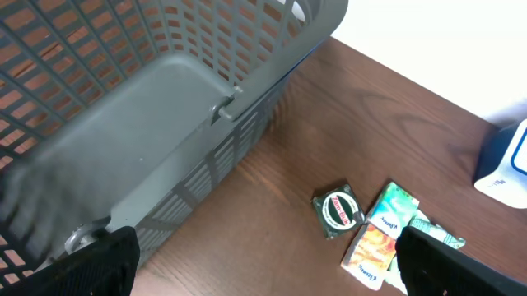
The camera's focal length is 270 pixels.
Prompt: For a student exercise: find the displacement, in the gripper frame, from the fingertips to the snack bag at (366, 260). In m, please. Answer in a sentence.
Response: 0.142 metres to the right, 0.232 metres down and 0.195 metres forward to get there.

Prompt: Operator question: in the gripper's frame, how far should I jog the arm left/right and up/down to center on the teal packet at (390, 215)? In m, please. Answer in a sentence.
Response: The gripper should go 0.187 metres to the right and 0.192 metres down.

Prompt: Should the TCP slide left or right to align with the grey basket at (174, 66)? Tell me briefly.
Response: Left!

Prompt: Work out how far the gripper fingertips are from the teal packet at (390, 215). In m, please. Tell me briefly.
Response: Distance is 0.361 metres.

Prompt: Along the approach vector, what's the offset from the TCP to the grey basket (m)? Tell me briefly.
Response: Roughly 0.412 metres ahead of the tips.

